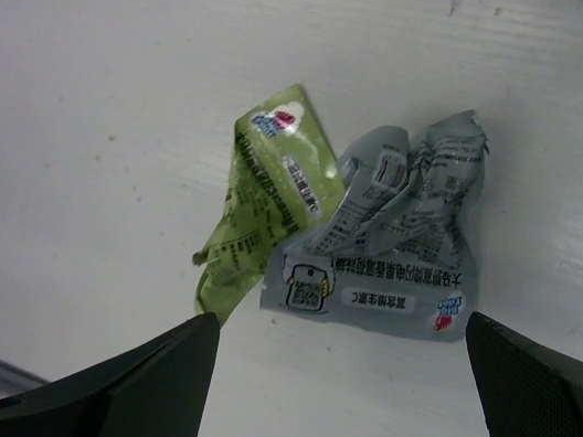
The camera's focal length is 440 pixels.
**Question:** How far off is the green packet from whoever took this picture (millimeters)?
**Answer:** 186 millimeters, roughly.

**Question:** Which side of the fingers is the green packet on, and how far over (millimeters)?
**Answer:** 23 millimeters left, more or less.

